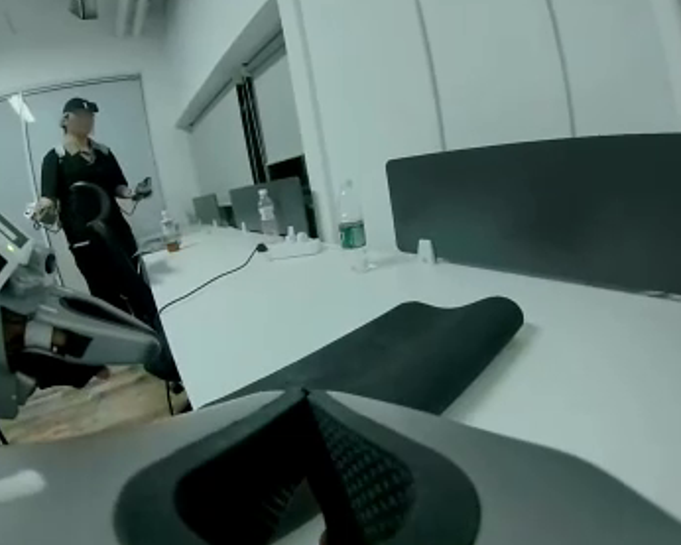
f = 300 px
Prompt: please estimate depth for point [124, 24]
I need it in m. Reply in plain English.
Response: Point [124, 24] lies at roughly 1.76 m from the camera.

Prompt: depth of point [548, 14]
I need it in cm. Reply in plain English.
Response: Seen from the camera, point [548, 14] lies at a depth of 39 cm.

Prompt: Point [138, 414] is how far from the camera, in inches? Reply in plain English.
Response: The distance from the camera to point [138, 414] is 51 in.

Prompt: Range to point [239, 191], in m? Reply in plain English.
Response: The z-distance from the camera to point [239, 191] is 1.51 m.

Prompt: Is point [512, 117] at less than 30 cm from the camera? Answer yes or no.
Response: No

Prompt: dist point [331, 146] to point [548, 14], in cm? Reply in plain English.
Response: The real-world distance between point [331, 146] and point [548, 14] is approximately 73 cm.

